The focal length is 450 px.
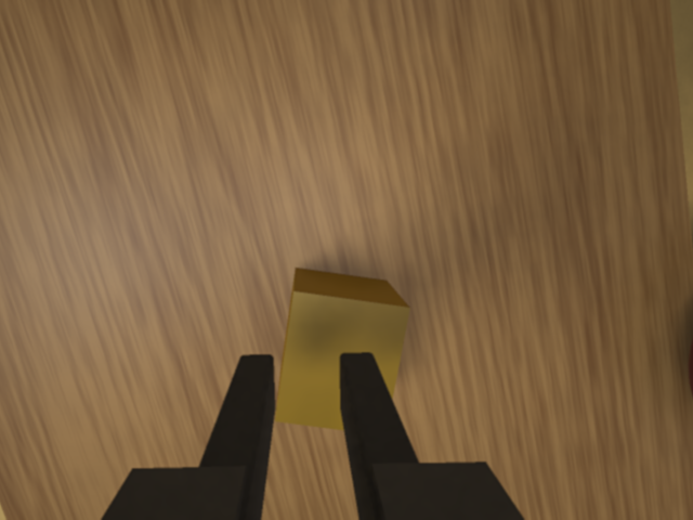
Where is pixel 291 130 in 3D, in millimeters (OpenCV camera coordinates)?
(-27, -63, 219)

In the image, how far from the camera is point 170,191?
218 millimetres

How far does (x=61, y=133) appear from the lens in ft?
0.681

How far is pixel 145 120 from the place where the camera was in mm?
211

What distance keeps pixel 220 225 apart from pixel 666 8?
0.235 meters

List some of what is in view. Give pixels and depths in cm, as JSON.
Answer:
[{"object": "block", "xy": [330, 332], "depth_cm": 18.6}]

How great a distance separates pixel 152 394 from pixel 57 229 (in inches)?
3.90

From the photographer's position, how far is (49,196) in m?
0.212

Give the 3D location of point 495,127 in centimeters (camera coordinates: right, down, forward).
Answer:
(7.2, -6.5, 22.9)

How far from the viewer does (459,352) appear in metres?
0.248

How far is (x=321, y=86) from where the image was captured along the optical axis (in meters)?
0.217

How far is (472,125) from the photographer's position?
0.227 m

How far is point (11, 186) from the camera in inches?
8.23

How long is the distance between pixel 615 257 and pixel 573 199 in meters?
0.038
